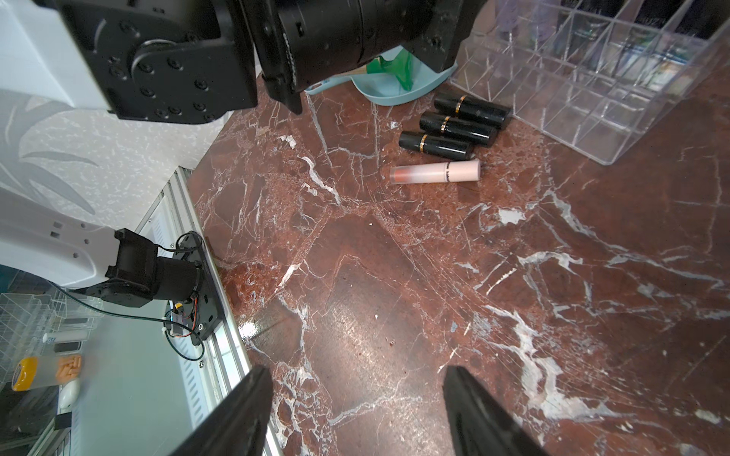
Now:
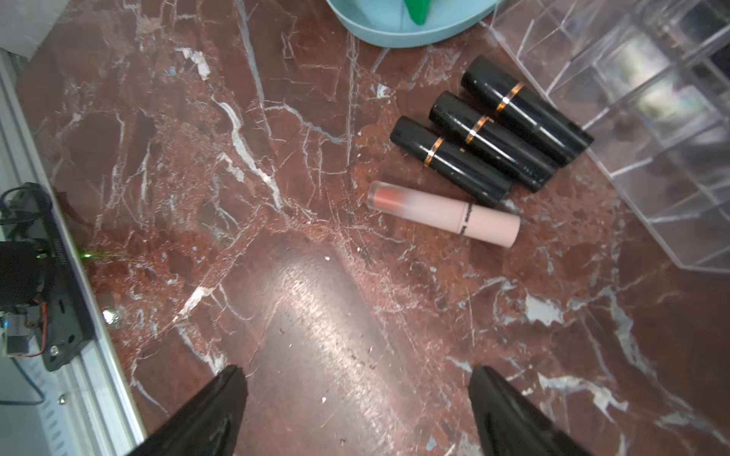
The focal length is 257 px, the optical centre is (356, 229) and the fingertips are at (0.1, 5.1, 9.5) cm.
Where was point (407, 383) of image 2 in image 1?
[431, 288]
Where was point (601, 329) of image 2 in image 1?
[551, 216]
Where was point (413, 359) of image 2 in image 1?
[432, 271]
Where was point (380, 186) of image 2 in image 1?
[396, 168]
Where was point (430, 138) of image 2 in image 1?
[421, 137]
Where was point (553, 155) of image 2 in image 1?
[492, 124]
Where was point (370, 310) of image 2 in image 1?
[400, 247]
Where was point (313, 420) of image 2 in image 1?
[371, 332]
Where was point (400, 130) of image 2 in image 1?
[404, 139]
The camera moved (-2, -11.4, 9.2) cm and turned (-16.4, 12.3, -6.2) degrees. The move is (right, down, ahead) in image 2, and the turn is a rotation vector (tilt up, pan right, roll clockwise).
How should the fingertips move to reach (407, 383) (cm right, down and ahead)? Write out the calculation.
Same point in image 1: (431, 288)
Lens distortion: small
With the camera's turn undone = (431, 288) rotated by (16.4, -12.3, 6.2) degrees = (370, 217)
Shift in y = 217 − 383 = -166 px
Pixels from centre = 217 − 229 = -12 px
Depth = (focal length × move down − pixels from centre × move ahead) ÷ shift = (257 × (-11.4) − (-12) × 9.2) ÷ (-166) = (-2929.8 − (-110.4)) ÷ (-166) = -2819.4 ÷ (-166) = 17.0 cm
Right of the camera ≈ 3.4 cm
Down from the camera ≈ 9.5 cm
Offset = (right, down, depth) − fingertips = (3.4, 9.5, 17.0) − (0.1, 5.1, 9.5) = (3.3, 4.4, 7.5) cm
Is that point where the fingertips would close? no
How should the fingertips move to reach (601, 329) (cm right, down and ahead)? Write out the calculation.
Same point in image 1: (551, 216)
Lens distortion: small
With the camera's turn undone = (551, 216) rotated by (16.4, -12.3, 6.2) degrees = (485, 163)
Shift in y = 163 − 329 = -166 px
Pixels from centre = 163 − 229 = -66 px
Depth = (focal length × move down − pixels from centre × move ahead) ÷ shift = (257 × (-11.4) − (-66) × 9.2) ÷ (-166) = (-2929.8 − (-607.2)) ÷ (-166) = -2322.6 ÷ (-166) = 14.0 cm
Right of the camera ≈ 13.4 cm
Down from the camera ≈ 5.1 cm
Offset = (right, down, depth) − fingertips = (13.4, 5.1, 14.0) − (0.1, 5.1, 9.5) = (13.3, 0.0, 4.5) cm
Is that point where the fingertips would close? no
